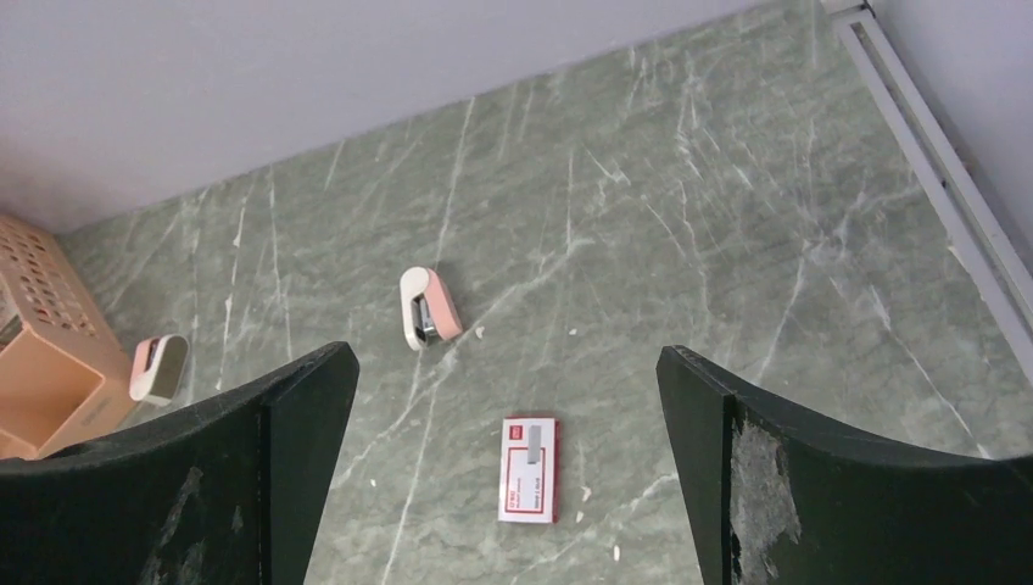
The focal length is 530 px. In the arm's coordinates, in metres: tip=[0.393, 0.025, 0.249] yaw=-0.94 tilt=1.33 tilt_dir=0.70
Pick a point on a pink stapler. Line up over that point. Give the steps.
Pink stapler: pixel (428, 310)
Spot straight below the gripper: (620, 465)
Error right in the image ≈ -0.142 m
Error up in the image ≈ 0.121 m
Image right, in the arm's axes = (cos(yaw), sin(yaw)) = (cos(-0.94), sin(-0.94)) = (0.590, -0.808)
Image up, in the arm's axes = (-sin(yaw), cos(yaw)) = (0.808, 0.590)
Move = error right × image right + error up × image up = -0.142 × (0.590, -0.808) + 0.121 × (0.808, 0.590) = (0.014, 0.186) m
Target = tip + move = (0.393, 0.025) + (0.014, 0.186) = (0.407, 0.211) m
Distance to move = √(0.014² + 0.186²) = 0.187 m
Lined up before the move (within 0.02 m)? 0.187 ≥ 0.02, so no
